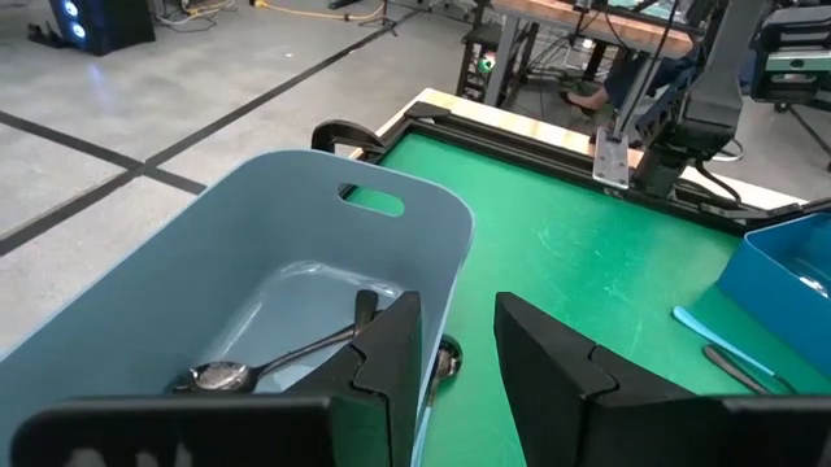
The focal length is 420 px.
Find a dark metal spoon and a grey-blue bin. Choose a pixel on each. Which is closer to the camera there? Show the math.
Dark metal spoon: pixel (217, 376), depth ≈ 28.8 cm
Grey-blue bin: pixel (238, 284), depth ≈ 34.1 cm
Depths: 28.8 < 34.1
Answer: dark metal spoon
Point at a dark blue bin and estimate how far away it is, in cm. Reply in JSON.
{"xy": [762, 286], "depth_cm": 42.9}
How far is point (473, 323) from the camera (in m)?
0.385
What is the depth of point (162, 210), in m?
1.587
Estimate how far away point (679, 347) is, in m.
0.400
